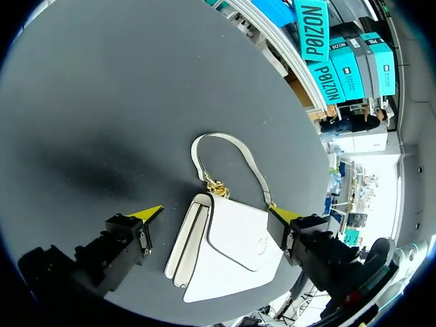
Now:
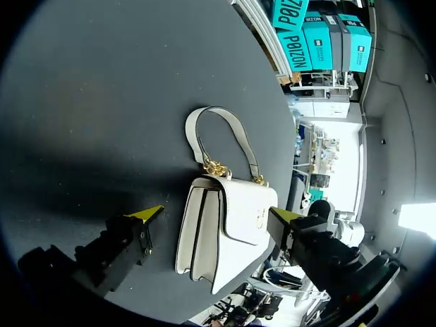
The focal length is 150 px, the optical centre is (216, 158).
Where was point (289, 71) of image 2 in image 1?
[324, 105]
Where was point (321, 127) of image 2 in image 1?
[361, 162]
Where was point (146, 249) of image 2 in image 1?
on the gripper
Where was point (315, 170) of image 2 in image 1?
[353, 209]
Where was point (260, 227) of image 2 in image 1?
[261, 253]
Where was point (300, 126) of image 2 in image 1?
[341, 163]
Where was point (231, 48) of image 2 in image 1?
[251, 85]
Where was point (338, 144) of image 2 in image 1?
[377, 180]
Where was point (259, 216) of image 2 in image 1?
[261, 240]
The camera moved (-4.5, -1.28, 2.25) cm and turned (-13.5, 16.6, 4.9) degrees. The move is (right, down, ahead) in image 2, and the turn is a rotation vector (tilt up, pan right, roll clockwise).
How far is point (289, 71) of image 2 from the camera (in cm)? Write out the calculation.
Match in image 1: (324, 105)
Lens distortion: too large to triangulate
Estimated depth: about 77.8 cm
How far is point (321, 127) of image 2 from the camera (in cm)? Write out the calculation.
Match in image 1: (361, 162)
Lens distortion: too large to triangulate
Estimated depth: about 426.0 cm
